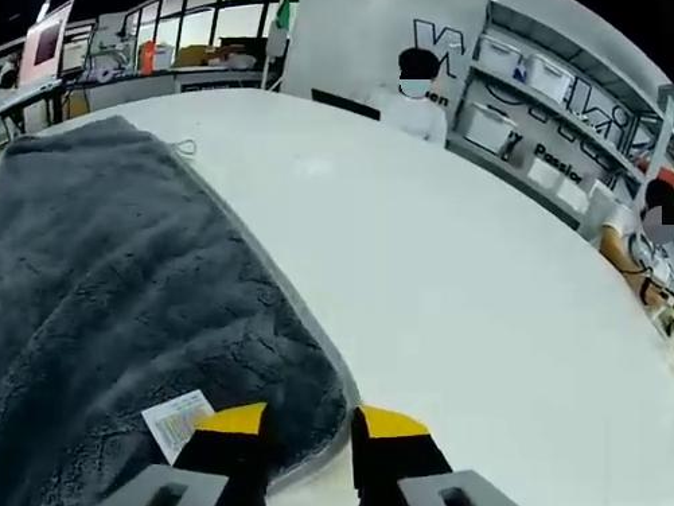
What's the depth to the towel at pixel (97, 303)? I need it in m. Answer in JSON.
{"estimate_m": 0.120}
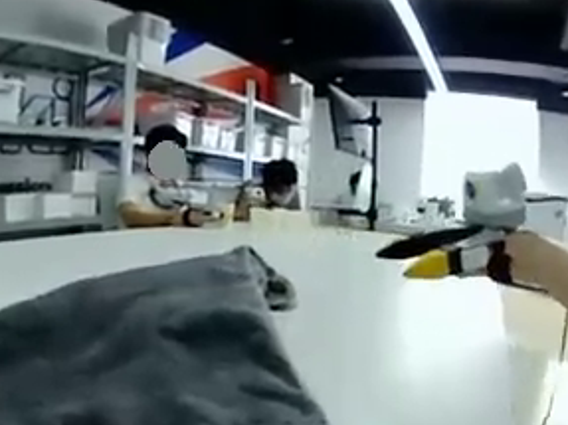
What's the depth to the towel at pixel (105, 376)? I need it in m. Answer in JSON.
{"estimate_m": 0.278}
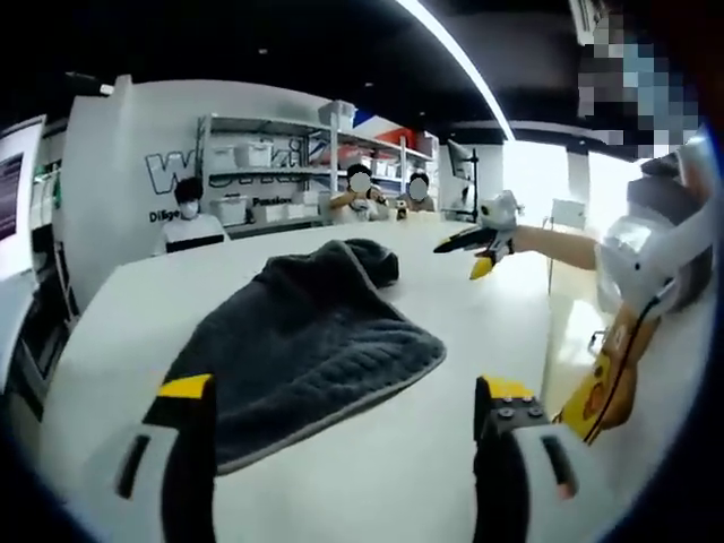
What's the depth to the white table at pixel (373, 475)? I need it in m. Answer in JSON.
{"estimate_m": 0.122}
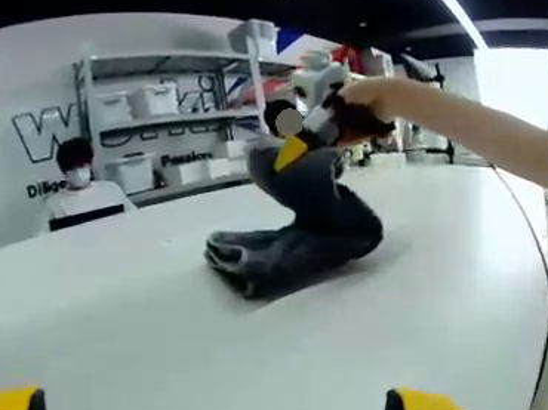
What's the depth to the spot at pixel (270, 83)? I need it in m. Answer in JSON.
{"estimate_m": 3.600}
